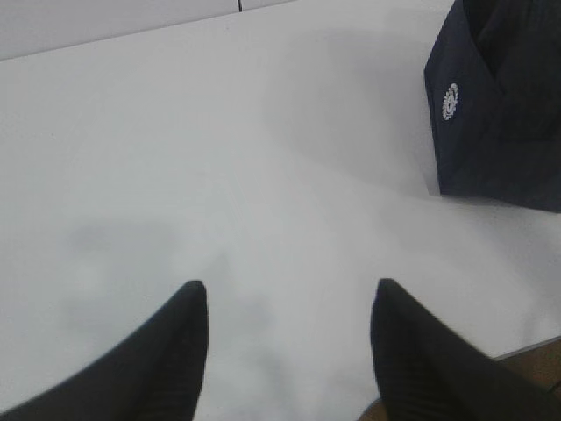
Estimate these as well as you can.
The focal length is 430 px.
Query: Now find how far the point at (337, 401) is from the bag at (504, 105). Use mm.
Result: 268 millimeters or so.
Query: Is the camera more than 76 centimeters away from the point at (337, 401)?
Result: No
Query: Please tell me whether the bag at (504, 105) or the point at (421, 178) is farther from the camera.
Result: The point at (421, 178) is the farther one.
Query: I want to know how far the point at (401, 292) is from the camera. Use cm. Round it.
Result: About 10 centimeters.
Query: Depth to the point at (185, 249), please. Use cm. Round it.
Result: Estimated at 44 centimeters.
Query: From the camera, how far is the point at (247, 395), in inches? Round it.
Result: 14 inches from the camera.
